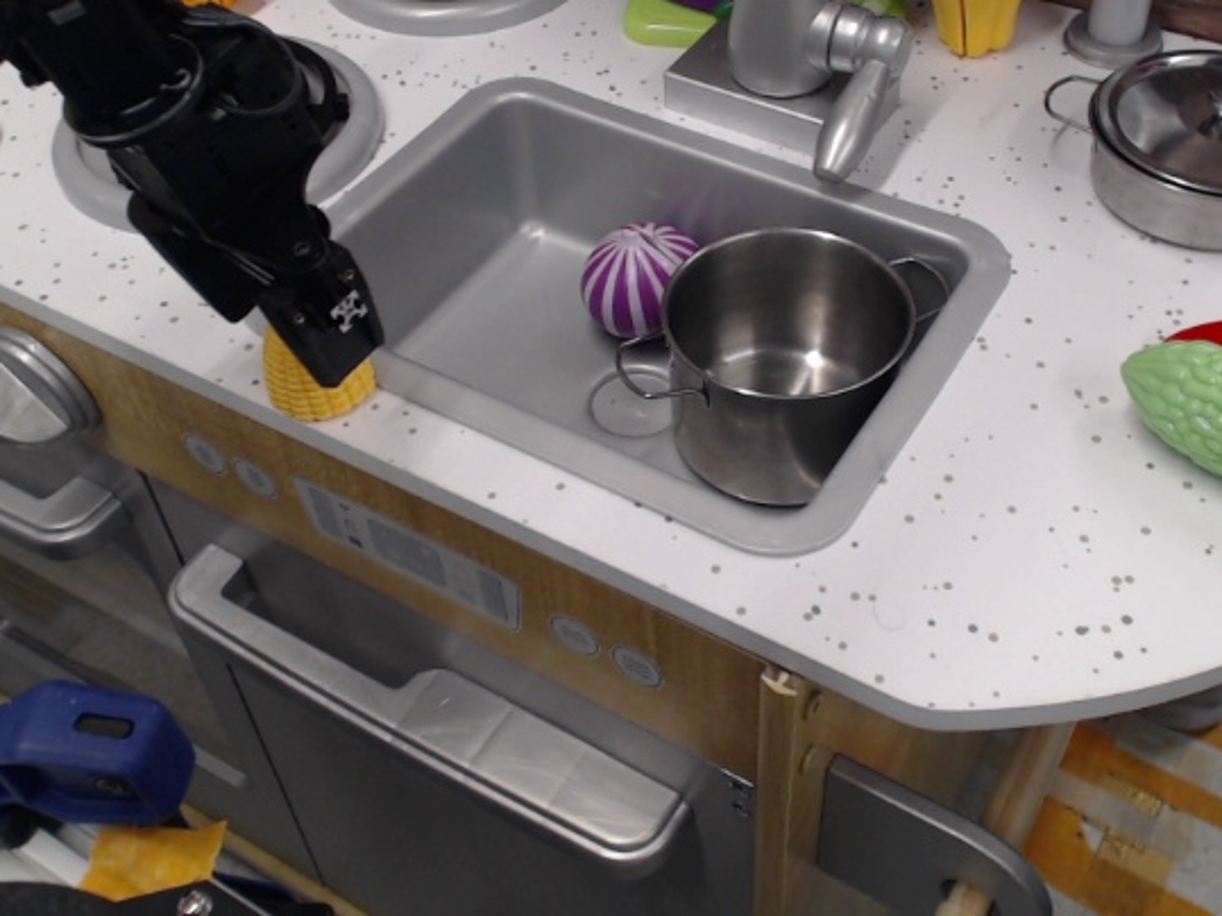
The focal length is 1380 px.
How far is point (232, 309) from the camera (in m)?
0.47
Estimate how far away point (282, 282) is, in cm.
40.4
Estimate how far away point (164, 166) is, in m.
0.38
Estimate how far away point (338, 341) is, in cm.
43.5
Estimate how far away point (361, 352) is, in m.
0.45
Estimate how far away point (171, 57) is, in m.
0.37
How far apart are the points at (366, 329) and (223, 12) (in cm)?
10.6
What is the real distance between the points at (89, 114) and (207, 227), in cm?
4.7
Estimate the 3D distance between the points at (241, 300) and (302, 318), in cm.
7.7
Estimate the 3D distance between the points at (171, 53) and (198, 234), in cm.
5.4
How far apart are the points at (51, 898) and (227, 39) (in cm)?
22.8
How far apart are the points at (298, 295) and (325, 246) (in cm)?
2.2
